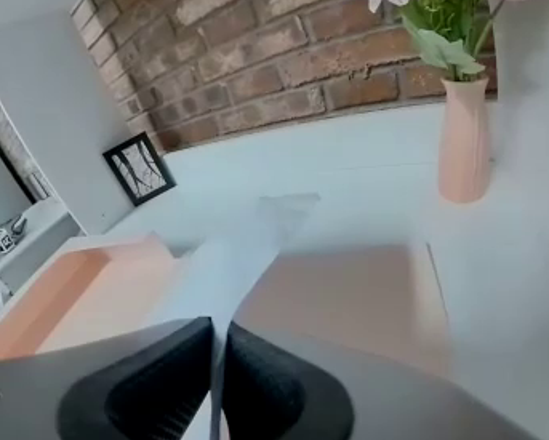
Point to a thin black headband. not in frame
Which is the closer of the two, the surface at (412, 216) or the surface at (200, 228)? the surface at (412, 216)
Going by depth from the camera, is the surface at (224, 42) the nearer one relative to the surface at (356, 221)? Yes or no? no
Give a pixel on any tray, and its distance along the optical axis in m. (69, 288), 0.292 metres
